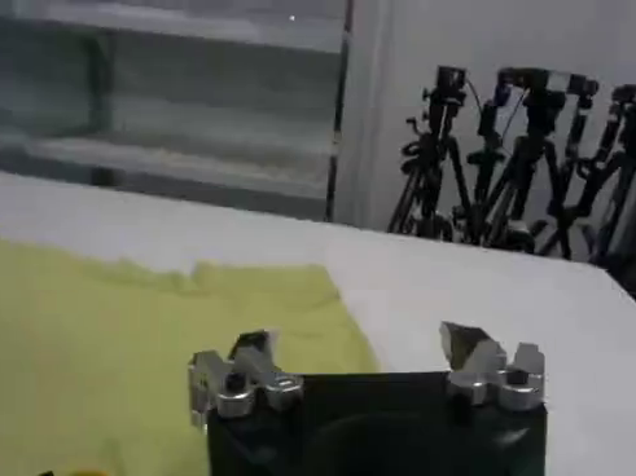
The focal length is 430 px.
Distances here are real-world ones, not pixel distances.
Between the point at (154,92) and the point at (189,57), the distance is 18.1cm.
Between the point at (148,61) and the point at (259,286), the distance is 132.9cm.
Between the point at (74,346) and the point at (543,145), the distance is 116.5cm.
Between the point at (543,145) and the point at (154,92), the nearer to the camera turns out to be the point at (543,145).
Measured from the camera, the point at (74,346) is 36.2cm away.
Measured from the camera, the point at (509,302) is 49.8cm away.
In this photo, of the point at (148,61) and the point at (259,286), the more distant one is the point at (148,61).
